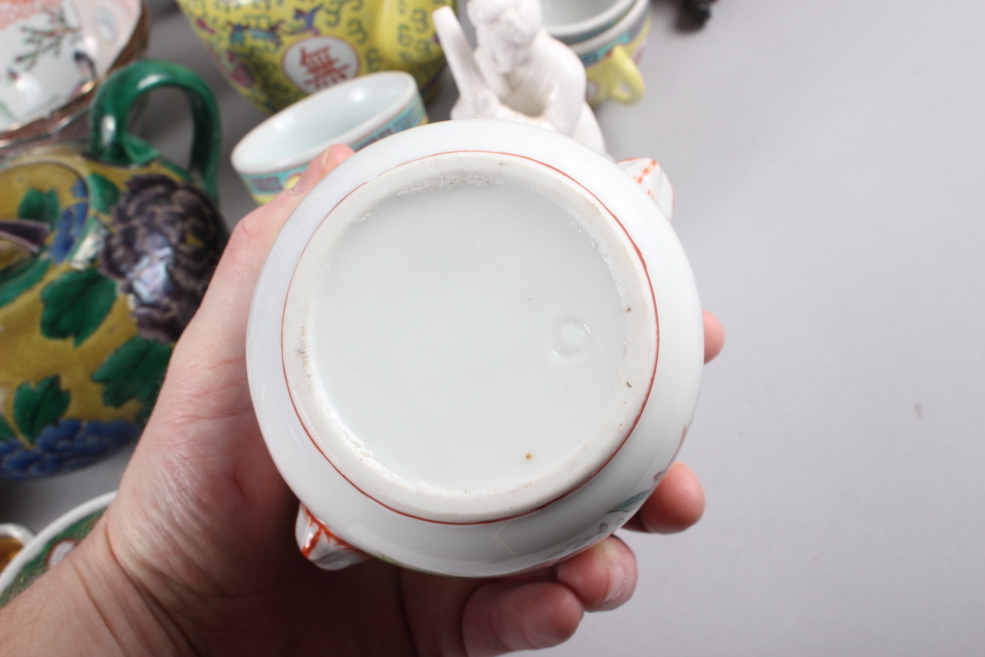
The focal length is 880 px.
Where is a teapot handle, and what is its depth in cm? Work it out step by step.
Pixel: (140, 150)
Endpoints: (93, 100), (221, 139)
Span in the image = √((221 − 93)² + (139 − 100)²) = 134 px
Real span ≈ 4.5 cm
Depth = focal length × real span ÷ span in the image = 880 × 4.5 ÷ 134 = 29.6 cm
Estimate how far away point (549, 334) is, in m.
0.182
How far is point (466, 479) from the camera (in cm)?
18.0
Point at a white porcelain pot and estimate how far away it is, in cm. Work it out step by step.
Pixel: (472, 350)
Endpoints: (310, 555), (618, 168)
Span in the image = √((618 − 310)² + (555 − 168)²) = 495 px
Real span ≈ 10.3 cm
Depth = focal length × real span ÷ span in the image = 880 × 10.3 ÷ 495 = 18.3 cm
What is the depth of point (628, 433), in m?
0.178
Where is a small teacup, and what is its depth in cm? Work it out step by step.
Pixel: (325, 128)
Endpoints: (236, 171), (416, 85)
Span in the image = √((416 − 236)² + (171 − 85)²) = 199 px
Real span ≈ 7.3 cm
Depth = focal length × real span ÷ span in the image = 880 × 7.3 ÷ 199 = 32.3 cm
